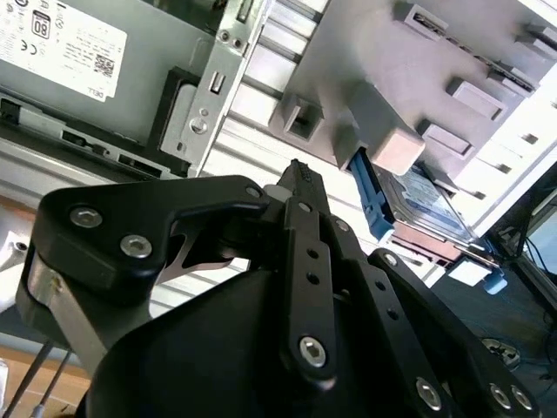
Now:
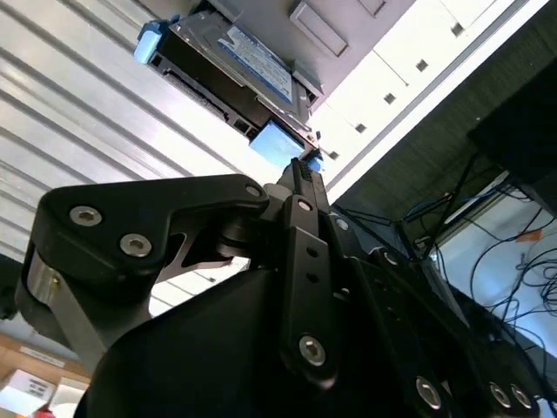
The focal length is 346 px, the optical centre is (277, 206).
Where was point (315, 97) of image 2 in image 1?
[453, 193]
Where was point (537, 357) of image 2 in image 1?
out of view
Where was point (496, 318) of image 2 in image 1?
out of view
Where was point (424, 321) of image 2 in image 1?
on the gripper
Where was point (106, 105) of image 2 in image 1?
hidden
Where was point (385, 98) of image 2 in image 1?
[503, 171]
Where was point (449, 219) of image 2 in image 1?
[536, 210]
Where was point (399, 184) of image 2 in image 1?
hidden
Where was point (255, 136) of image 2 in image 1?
[452, 268]
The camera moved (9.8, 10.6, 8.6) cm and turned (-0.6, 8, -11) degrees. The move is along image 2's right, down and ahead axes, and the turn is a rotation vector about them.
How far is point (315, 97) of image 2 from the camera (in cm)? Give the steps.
Same point in image 1: (453, 193)
Lens distortion: small
Corrected for the turn = (453, 193) rotated by (0.6, -8, 11) degrees = (396, 218)
Disparity in y = 218 − 97 = 121 px
Pixels from centre = 218 − 206 = 12 px
Depth = (focal length × move down − pixels from centre × move ahead) ÷ disparity = (346 × 10.6 − 12 × 8.6) ÷ 121 = (3667.6 − 103.2) ÷ 121 = 3564.4 ÷ 121 = 29.5 cm
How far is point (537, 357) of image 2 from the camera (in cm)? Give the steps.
Same point in image 1: out of view, so can't triangulate
Depth by eye ≈ 159.2 cm
